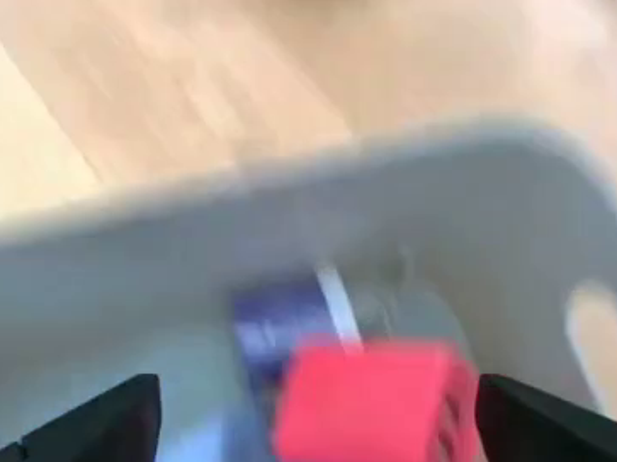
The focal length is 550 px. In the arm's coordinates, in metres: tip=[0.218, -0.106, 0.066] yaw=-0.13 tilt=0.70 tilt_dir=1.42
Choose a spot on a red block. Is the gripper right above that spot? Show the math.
Red block: at (374, 420)
Spot straight below the gripper: (310, 409)
Error right in the picture ≈ 0.014 m
Error up in the picture ≈ -0.003 m
Picture right, in the arm's axes = (cos(yaw), sin(yaw)) = (cos(-0.13), sin(-0.13)) = (0.992, -0.130)
Picture up, in the arm's axes = (-sin(yaw), cos(yaw)) = (0.130, 0.992)
Move = error right * picture right + error up * picture up = 0.014 * (0.992, -0.130) + (-0.003) * (0.130, 0.992) = (0.013, -0.005) m
Goal = tip + move = (0.218, -0.106) + (0.013, -0.005) = (0.231, -0.111) m
Distance to move = sqrt(0.013^2 + (-0.005)^2) = 0.014 m
Lined up (within 0.02 m)? 0.014 < 0.02, so yes
